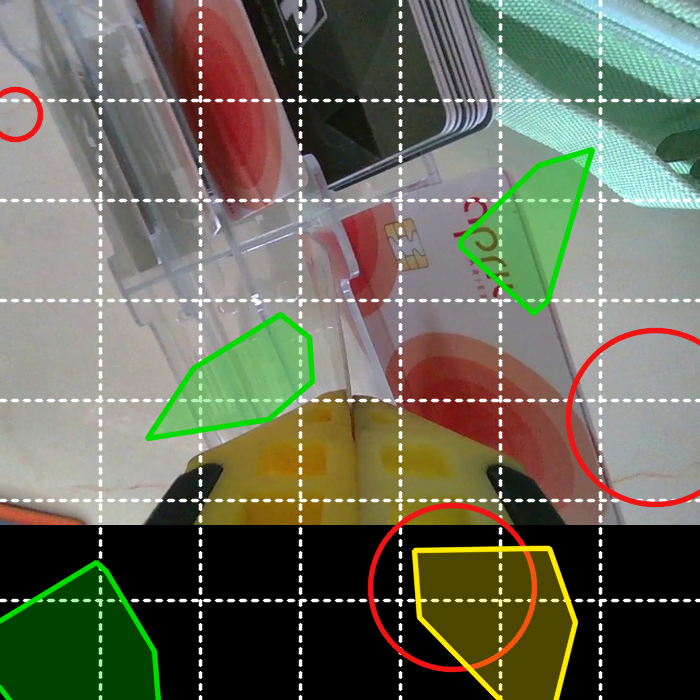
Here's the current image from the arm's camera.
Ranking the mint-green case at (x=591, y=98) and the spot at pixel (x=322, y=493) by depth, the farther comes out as the mint-green case at (x=591, y=98).
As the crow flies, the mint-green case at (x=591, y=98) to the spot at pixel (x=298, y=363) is 143 millimetres.
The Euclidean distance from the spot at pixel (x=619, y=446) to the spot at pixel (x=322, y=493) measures 208 millimetres.
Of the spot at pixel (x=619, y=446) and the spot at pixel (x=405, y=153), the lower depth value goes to the spot at pixel (x=405, y=153).
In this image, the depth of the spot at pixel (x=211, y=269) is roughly 176 millimetres.
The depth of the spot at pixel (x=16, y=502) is 184 millimetres.
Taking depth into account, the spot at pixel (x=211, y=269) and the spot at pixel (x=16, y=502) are 133 millimetres apart.
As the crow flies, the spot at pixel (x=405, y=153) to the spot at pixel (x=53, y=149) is 157 millimetres.
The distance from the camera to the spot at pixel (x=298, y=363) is 183 millimetres.
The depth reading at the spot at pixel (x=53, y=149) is 168 millimetres.
